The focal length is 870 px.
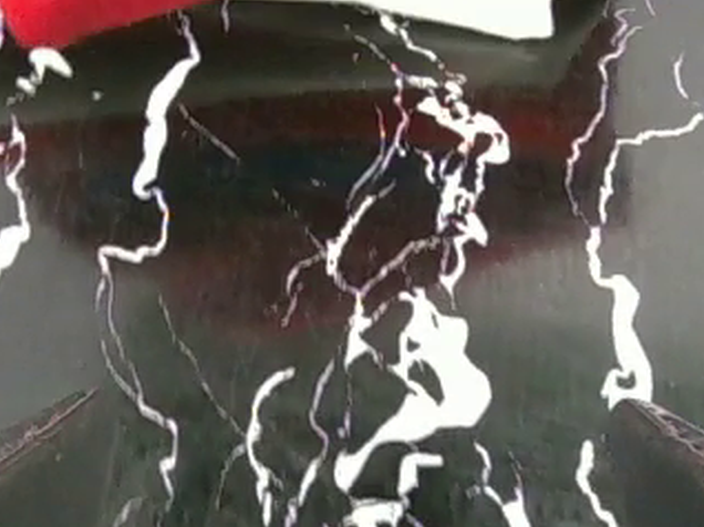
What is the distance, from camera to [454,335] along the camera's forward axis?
23.7 centimetres

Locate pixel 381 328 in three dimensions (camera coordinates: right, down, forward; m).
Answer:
(0.008, 0.018, 0.236)

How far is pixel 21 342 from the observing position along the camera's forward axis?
0.225 metres

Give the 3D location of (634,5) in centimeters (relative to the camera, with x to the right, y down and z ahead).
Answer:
(9.6, -8.7, 29.5)

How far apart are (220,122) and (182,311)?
0.061 metres

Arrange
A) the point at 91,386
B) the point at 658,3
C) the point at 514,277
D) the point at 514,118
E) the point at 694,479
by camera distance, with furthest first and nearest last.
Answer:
the point at 658,3
the point at 514,118
the point at 514,277
the point at 91,386
the point at 694,479

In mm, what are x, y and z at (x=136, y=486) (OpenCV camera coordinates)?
(-53, 55, 212)

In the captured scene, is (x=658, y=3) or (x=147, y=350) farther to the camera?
(x=658, y=3)

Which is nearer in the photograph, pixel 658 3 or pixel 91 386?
pixel 91 386

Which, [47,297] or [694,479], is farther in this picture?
[47,297]

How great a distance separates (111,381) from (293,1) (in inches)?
5.33

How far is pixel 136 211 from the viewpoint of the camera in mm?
244

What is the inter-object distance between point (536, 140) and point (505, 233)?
0.115 ft

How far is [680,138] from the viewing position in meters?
0.273

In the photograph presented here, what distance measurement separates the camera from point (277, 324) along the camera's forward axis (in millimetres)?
233

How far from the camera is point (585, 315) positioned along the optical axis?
243 mm

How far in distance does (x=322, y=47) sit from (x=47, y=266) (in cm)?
10.7

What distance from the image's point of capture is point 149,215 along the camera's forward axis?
0.799 feet

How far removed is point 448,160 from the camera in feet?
0.857

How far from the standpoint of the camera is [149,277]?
0.236 m

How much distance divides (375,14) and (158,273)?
11.2 cm

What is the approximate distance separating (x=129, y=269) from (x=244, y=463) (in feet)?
0.205

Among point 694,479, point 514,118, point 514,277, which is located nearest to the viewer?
point 694,479
